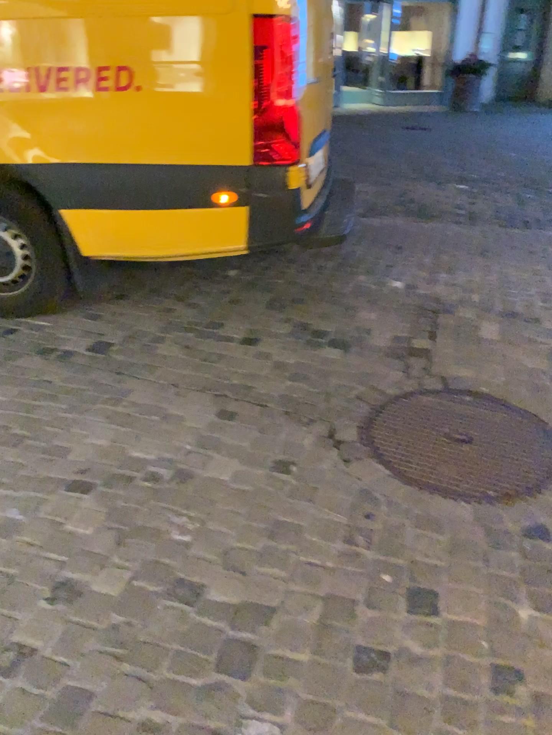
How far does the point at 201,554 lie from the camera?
1.73m

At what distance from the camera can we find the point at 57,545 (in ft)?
5.73

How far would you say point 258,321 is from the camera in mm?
3164

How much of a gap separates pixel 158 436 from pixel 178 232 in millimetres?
1055

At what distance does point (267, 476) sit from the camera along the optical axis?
206cm

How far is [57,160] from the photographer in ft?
9.04

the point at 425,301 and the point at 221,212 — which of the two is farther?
the point at 425,301

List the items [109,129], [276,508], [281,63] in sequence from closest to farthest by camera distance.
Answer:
[276,508], [281,63], [109,129]

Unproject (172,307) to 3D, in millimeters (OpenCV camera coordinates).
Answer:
(-557, -285, 3326)

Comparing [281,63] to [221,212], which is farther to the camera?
[221,212]

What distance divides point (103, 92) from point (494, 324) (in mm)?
2157

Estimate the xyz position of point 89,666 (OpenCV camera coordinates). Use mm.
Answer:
(-426, 704, 1400)

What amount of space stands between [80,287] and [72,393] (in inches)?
37.3

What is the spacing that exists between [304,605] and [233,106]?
77.9 inches

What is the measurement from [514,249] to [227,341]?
2.42 metres

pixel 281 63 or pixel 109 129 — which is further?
pixel 109 129

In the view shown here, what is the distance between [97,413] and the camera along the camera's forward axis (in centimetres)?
242

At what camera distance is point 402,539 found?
1.80 m

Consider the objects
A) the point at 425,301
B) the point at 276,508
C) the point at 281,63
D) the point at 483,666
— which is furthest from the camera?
the point at 425,301

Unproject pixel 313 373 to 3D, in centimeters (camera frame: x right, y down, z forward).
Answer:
(17, 6, 270)

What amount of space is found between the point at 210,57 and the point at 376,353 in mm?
1463

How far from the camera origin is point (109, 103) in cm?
262

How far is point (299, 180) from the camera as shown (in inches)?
105
